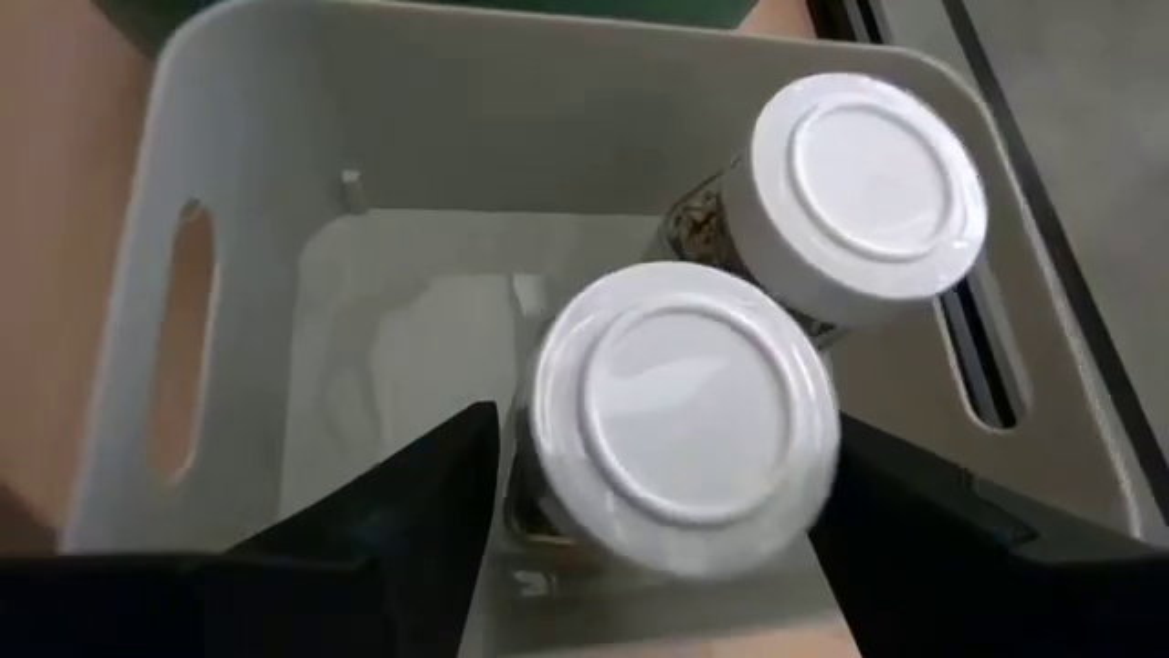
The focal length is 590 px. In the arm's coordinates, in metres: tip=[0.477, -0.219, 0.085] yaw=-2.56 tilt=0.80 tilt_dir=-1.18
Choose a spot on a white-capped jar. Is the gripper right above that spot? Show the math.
White-capped jar: at (680, 406)
Spot straight below the gripper: (639, 426)
Error right in the image ≈ -0.003 m
Error up in the image ≈ -0.005 m (as if seen from straight overhead; perspective puts the point's pixel above the landing spot)
Image right, in the arm's axes = (cos(yaw), sin(yaw)) = (cos(-2.56), sin(-2.56)) = (-0.836, -0.549)
Image up, in the arm's axes = (-sin(yaw), cos(yaw)) = (0.549, -0.836)
Move = error right * image right + error up * image up = -0.003 * (-0.836, -0.549) + (-0.005) * (0.549, -0.836) = (0.000, 0.006) m
Target = tip + move = (0.477, -0.219) + (0.000, 0.006) = (0.477, -0.213) m
Length of the move = sqrt(0.000^2 + 0.006^2) = 0.006 m
Lined up (within 0.02 m)? 0.006 < 0.02, so yes
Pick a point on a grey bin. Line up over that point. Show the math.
Grey bin: at (240, 240)
Spot straight below the gripper: (639, 426)
Error right in the image ≈ -0.090 m
Error up in the image ≈ 0.050 m
Image right, in the arm's axes = (cos(yaw), sin(yaw)) = (cos(-2.56), sin(-2.56)) = (-0.836, -0.549)
Image up, in the arm's axes = (-sin(yaw), cos(yaw)) = (0.549, -0.836)
Move = error right * image right + error up * image up = -0.090 * (-0.836, -0.549) + 0.050 * (0.549, -0.836) = (0.103, 0.008) m
Target = tip + move = (0.477, -0.219) + (0.103, 0.008) = (0.580, -0.211) m
Length of the move = sqrt(0.103^2 + 0.008^2) = 0.103 m
Lined up before the move (within 0.02 m)? 0.103 >= 0.02, so no
